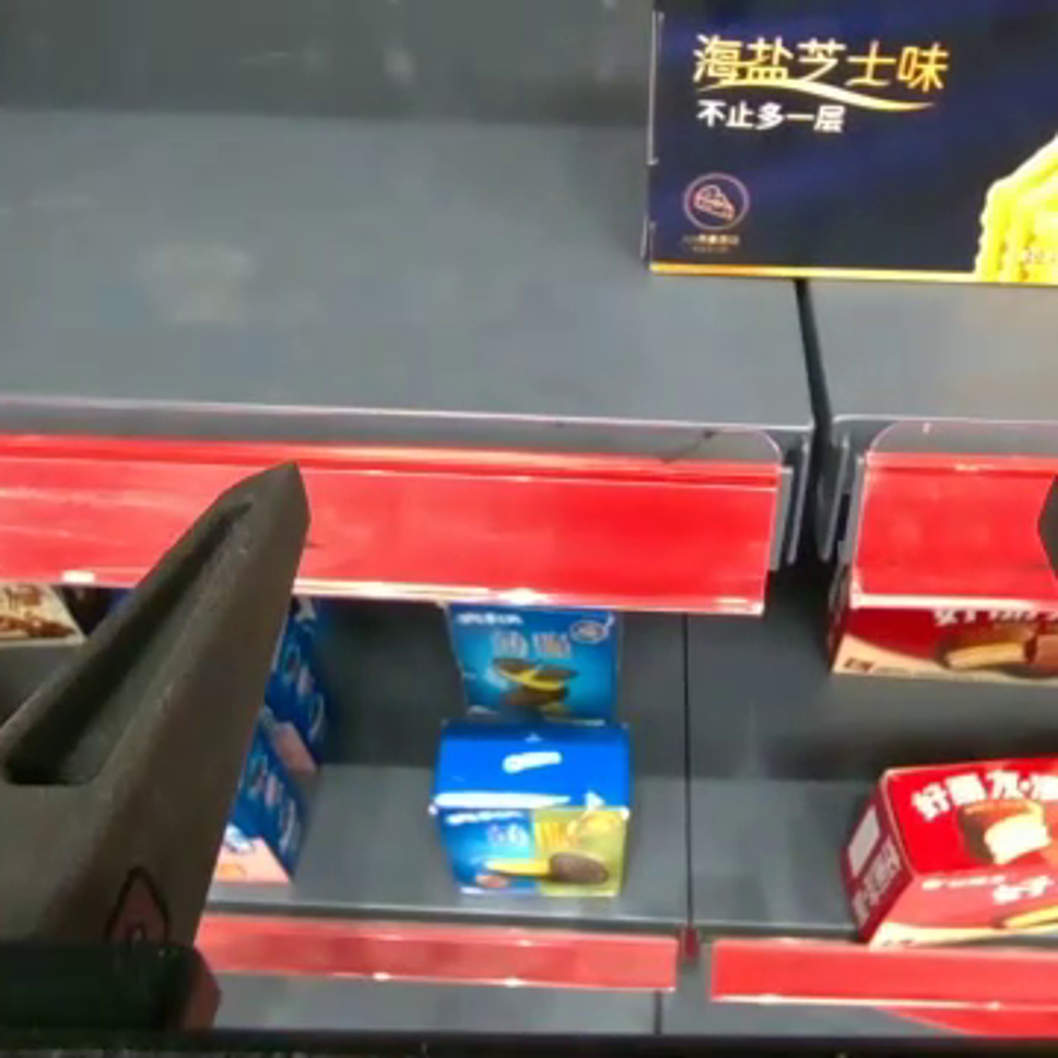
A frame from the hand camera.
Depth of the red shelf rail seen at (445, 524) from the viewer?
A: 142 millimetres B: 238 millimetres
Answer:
B
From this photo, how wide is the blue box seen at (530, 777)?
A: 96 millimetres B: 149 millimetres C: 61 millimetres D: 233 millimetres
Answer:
A
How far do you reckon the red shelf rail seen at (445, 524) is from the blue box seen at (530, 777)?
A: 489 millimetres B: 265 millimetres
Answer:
B
